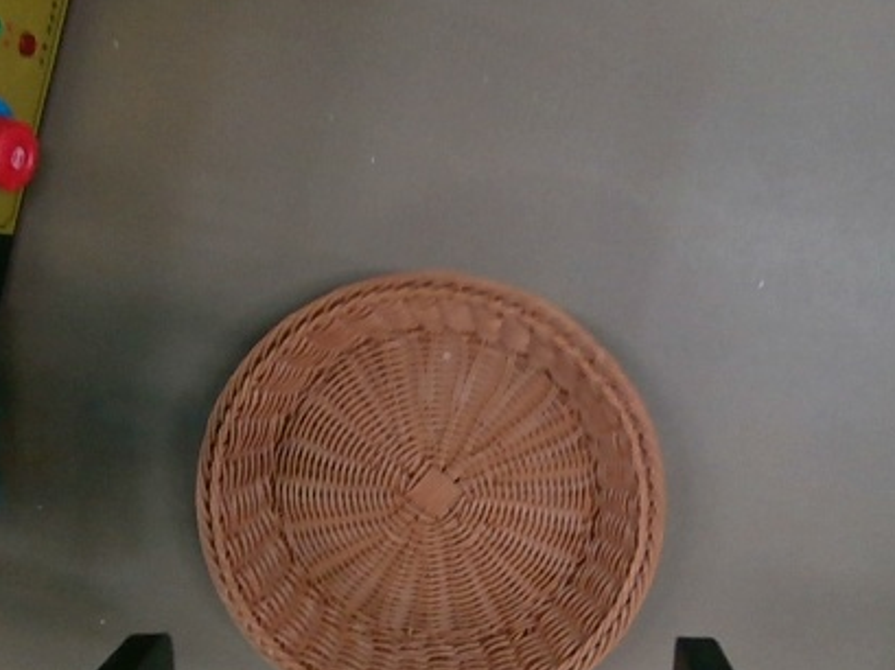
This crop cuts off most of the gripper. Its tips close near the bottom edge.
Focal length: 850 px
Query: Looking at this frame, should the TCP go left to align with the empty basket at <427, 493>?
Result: Yes.
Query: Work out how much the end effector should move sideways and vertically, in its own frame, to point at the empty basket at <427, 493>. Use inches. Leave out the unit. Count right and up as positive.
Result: [-1.2, -3.7]
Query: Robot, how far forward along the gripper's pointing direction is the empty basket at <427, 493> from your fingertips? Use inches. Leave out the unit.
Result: 15.7
